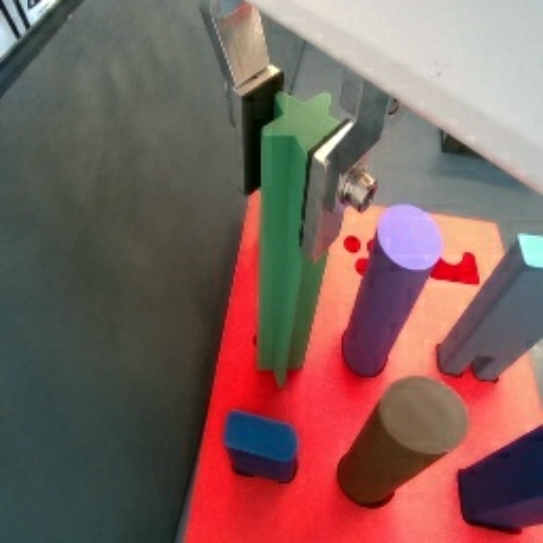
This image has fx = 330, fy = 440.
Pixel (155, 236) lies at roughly 268 millimeters from the camera.
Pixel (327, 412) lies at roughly 229 millimeters from the camera.
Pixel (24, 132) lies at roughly 212 millimeters from the camera.
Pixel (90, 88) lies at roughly 250 millimeters from the camera.
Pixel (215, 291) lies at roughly 303 millimeters from the camera.
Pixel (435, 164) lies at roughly 406 millimeters from the camera.
